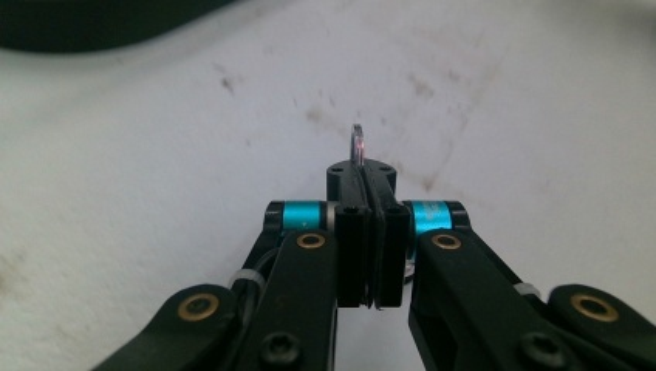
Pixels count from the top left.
Prompt: Given the point at (x=228, y=228) and the point at (x=370, y=37), return the one closer to the camera.
Response: The closer one is the point at (x=228, y=228).

Prompt: how far between the point at (x=517, y=206) and the point at (x=82, y=71)
(in millimetres)
Response: The distance is about 233 millimetres.

Prompt: Please give distance of the point at (x=152, y=159) from the point at (x=92, y=175). (in millimetres)
Response: Best guess: 24 millimetres.

